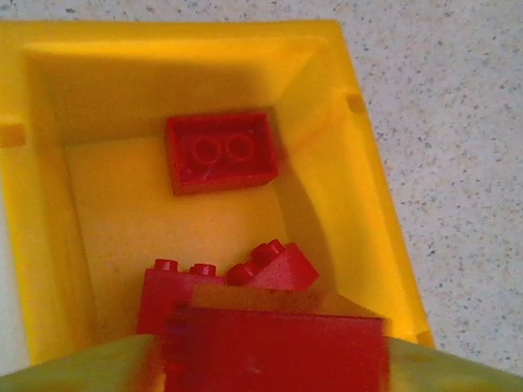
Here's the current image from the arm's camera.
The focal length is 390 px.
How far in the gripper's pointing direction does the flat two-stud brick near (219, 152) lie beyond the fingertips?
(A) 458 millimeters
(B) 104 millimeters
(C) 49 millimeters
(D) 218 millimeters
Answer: (B)
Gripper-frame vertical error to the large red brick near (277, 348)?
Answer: 16 millimeters up
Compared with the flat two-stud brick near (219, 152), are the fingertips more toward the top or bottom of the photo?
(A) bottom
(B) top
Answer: (A)
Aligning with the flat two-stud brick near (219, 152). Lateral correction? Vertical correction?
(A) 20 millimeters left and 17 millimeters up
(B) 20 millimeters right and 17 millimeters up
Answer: (A)
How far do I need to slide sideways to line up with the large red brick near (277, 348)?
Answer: 3 millimeters right
